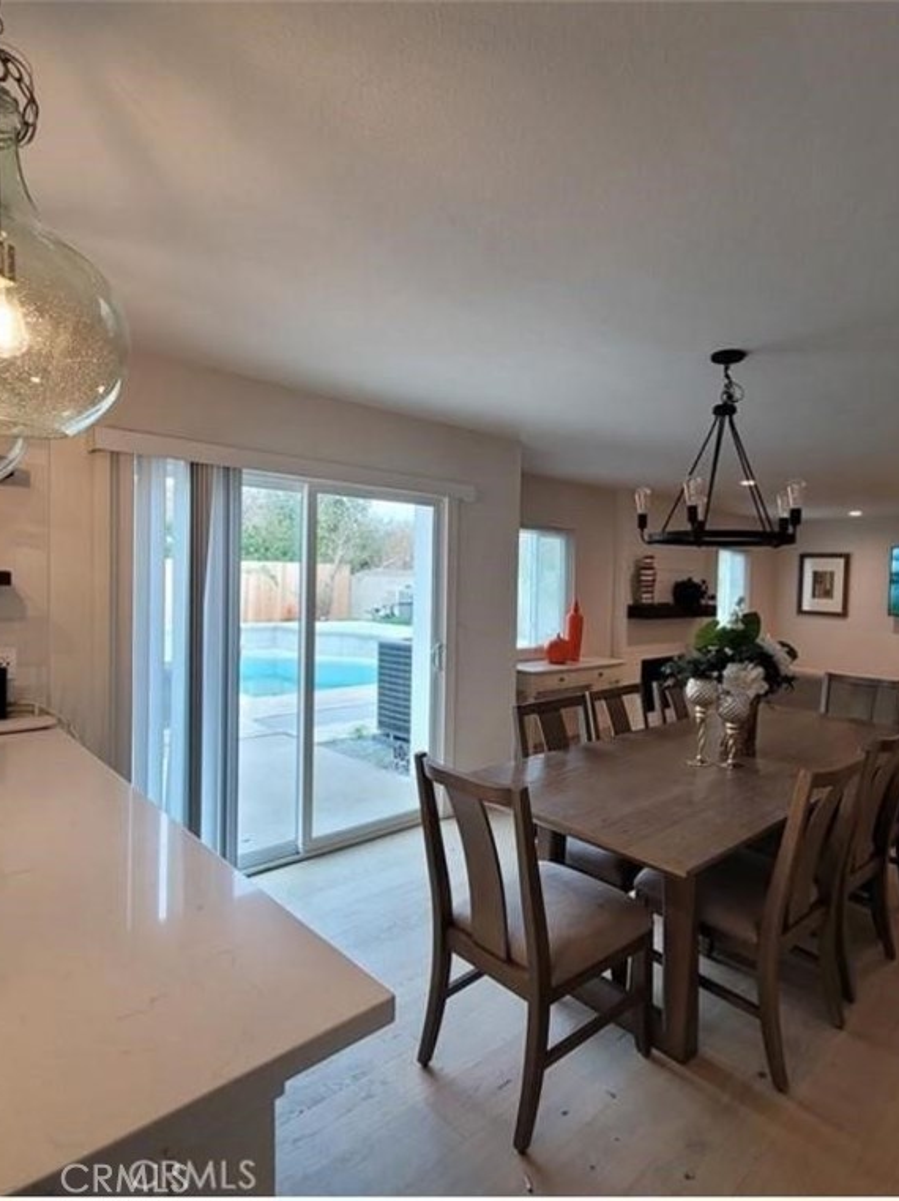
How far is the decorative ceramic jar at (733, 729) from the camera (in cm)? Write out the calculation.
Edge pixels: (736, 694), (731, 767)
Actual size ≈ 29.7 cm
Apparent size = √((736 − 731)² + (767 − 694)²) = 73 px
Focal length ≈ 650 px
Depth = focal length × actual size / apparent size = 650 × 29.7 / 73 = 264.5 cm
